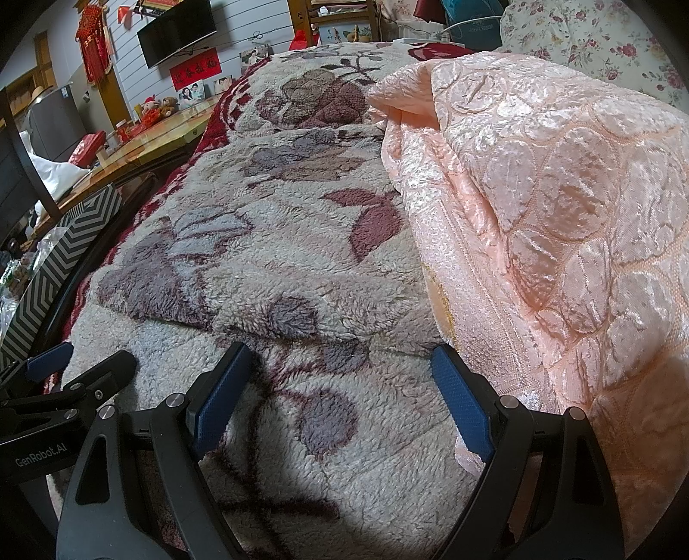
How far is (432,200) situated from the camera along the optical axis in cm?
12.9

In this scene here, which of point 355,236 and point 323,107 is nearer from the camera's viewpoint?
point 355,236

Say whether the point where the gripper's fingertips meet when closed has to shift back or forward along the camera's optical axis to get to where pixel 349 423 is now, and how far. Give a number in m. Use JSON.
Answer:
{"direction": "back", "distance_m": 0.037}

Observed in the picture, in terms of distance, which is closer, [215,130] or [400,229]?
[400,229]

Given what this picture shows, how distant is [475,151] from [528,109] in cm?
4.3

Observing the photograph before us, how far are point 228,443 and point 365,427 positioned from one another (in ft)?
0.184

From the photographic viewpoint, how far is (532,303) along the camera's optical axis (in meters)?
0.102

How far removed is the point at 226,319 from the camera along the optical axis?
11.7cm

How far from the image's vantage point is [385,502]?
71mm

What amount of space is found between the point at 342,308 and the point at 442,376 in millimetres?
51

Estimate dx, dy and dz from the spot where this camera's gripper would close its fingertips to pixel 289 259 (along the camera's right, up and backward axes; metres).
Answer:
(-0.030, 0.050, -0.017)

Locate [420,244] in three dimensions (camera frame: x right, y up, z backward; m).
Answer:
(0.039, 0.019, -0.125)

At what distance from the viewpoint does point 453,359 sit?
0.092m

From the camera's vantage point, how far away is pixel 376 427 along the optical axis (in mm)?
91

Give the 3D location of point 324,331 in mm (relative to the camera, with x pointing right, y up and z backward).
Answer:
(-7, -21, -111)

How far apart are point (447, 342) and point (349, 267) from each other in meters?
0.064

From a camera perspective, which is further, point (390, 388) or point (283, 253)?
point (283, 253)

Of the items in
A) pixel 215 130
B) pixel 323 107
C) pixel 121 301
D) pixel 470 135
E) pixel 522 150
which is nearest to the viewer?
pixel 522 150

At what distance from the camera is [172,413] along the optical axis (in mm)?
61

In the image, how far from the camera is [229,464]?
0.080 metres

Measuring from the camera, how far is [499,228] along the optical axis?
114 mm

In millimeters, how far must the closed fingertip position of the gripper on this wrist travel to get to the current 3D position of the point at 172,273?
109

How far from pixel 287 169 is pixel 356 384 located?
196 millimetres

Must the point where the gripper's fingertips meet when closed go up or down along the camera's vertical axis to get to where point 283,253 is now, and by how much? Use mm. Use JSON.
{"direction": "up", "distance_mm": 53}

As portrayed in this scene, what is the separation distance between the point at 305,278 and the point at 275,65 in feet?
1.551

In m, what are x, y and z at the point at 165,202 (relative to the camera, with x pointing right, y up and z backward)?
(-0.188, 0.086, -0.230)

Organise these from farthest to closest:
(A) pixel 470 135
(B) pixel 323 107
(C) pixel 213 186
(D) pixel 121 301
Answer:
(B) pixel 323 107, (C) pixel 213 186, (D) pixel 121 301, (A) pixel 470 135
